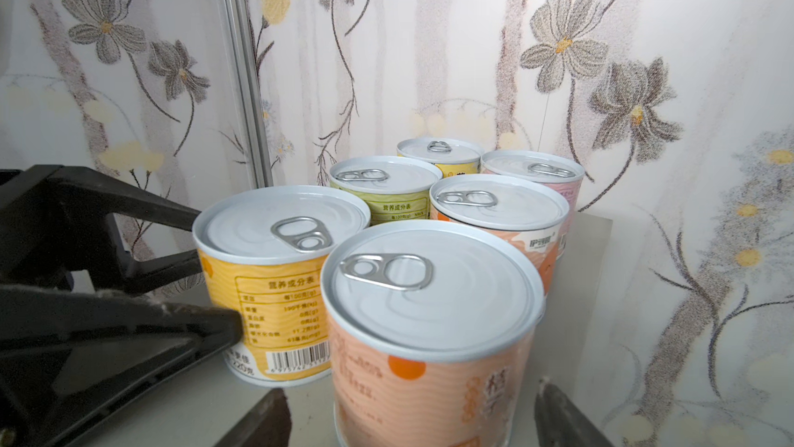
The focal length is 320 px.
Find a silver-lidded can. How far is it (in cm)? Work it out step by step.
Pixel: (432, 293)
Opposite edges: (334, 369), (529, 348)
Span in pixels = sqrt((529 - 334)^2 + (369 - 348)^2) = 196 px
Real span ≈ 6.0 cm
Depth = focal length * real span / span in pixels = 320 * 6.0 / 196 = 9.8 cm
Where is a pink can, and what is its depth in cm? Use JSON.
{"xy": [544, 169], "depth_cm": 23.6}
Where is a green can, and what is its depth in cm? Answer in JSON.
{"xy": [392, 182], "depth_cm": 20.0}
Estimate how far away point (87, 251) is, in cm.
15.7
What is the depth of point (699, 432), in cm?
40.9
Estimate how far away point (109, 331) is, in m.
0.105
